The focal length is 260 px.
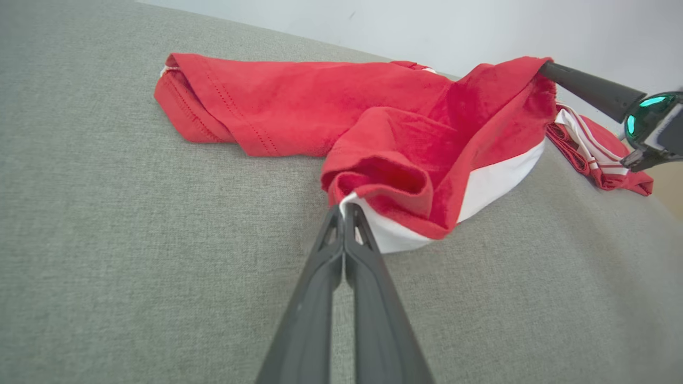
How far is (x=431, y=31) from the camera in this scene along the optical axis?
0.55 meters

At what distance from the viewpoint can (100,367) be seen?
3.88 inches

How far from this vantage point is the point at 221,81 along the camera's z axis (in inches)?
6.76

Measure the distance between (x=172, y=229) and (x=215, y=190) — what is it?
3.1cm

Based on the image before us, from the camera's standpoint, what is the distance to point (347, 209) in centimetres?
9.4

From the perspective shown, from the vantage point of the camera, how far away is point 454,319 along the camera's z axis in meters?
0.16

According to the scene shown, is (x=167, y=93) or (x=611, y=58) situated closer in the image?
(x=167, y=93)

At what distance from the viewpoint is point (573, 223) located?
258 millimetres

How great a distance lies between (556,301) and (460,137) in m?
0.15

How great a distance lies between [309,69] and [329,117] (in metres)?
0.04

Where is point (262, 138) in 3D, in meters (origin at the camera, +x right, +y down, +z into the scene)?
(-0.049, -0.029, 0.165)

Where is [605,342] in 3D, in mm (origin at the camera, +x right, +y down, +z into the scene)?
(206, 124, 190)

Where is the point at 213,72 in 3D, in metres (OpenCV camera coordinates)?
(-0.085, -0.075, 0.174)

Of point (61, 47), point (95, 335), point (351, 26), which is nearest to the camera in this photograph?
point (95, 335)

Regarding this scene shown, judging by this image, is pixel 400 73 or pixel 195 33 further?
pixel 195 33

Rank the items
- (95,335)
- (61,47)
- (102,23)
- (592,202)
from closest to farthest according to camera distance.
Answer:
(95,335) < (61,47) < (102,23) < (592,202)

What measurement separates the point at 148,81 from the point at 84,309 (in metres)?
0.16

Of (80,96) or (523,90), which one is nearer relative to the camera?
(80,96)

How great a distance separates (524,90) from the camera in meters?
0.21

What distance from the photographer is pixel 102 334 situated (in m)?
0.10

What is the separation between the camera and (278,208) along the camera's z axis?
0.517 feet

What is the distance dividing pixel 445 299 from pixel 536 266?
102 millimetres

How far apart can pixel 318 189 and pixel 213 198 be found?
0.06 metres
